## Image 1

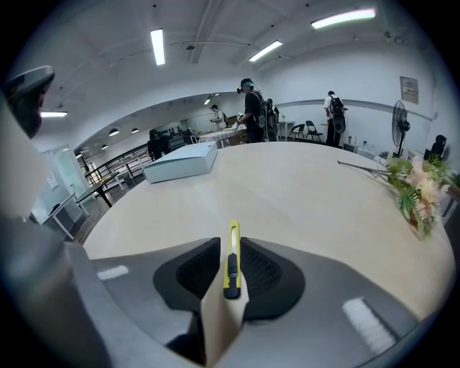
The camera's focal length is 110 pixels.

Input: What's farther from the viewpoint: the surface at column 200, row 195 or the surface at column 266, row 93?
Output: The surface at column 266, row 93.
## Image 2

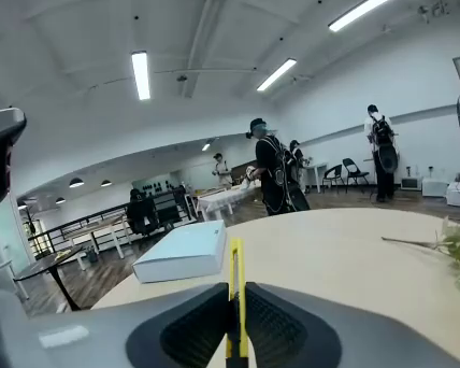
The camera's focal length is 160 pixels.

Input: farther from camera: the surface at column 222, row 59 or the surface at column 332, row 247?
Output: I'd go with the surface at column 222, row 59.
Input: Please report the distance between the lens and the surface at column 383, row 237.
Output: About 0.31 meters.
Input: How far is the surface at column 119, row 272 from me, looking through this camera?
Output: Roughly 1.97 meters.
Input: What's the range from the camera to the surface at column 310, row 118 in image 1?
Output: The surface at column 310, row 118 in image 1 sits about 3.02 meters away.
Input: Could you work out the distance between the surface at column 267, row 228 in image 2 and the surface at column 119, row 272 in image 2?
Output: It comes to 2.53 meters.
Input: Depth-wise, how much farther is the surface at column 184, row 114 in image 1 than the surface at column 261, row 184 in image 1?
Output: Approximately 4.69 meters.
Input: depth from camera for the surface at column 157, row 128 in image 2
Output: It's about 3.89 meters away.
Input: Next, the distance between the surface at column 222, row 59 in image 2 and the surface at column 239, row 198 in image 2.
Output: Just about 3.13 meters.
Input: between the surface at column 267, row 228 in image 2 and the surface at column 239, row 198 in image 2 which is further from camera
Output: The surface at column 239, row 198 in image 2 is the farther one.
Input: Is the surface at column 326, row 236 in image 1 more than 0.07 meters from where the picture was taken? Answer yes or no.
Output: yes
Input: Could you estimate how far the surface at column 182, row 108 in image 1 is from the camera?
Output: The depth is 4.77 meters.
